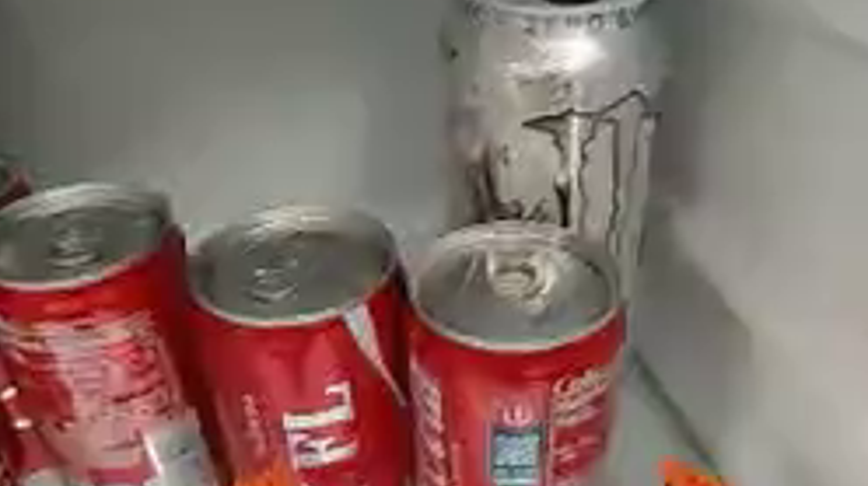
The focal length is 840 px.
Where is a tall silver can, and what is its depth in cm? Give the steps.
Location: (554, 47)
Edge pixels: (449, 98), (657, 128)
Apparent span = √((657 - 449)² + (128 - 98)²) = 210 px
Real span ≈ 5.9 cm
Depth = focal length × real span / apparent span = 840 × 5.9 / 210 = 23.6 cm
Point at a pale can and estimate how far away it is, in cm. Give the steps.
Location: (516, 298)
Edge pixels: (414, 416), (610, 416)
Apparent span = 610 - 414 = 196 px
Real span ≈ 4.9 cm
Depth = focal length × real span / apparent span = 840 × 4.9 / 196 = 21.0 cm
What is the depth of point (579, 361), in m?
0.197
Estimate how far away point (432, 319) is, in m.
0.198
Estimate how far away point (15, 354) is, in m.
0.223
